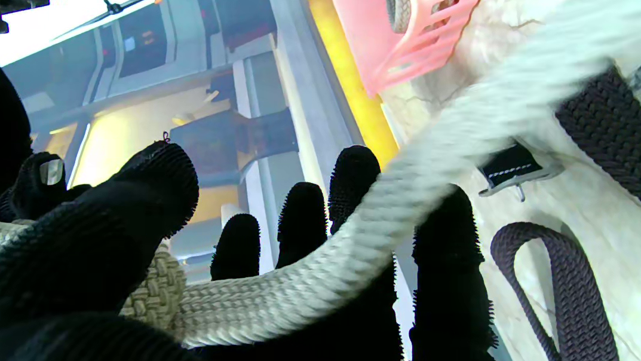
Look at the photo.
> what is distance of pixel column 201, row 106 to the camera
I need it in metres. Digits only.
0.688
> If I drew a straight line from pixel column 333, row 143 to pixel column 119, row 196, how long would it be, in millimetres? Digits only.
535
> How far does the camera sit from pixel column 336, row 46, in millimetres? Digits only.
743
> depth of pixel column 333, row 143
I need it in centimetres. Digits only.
59.2
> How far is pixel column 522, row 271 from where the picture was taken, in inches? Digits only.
12.2
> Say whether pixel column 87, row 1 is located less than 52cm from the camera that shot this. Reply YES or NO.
NO.
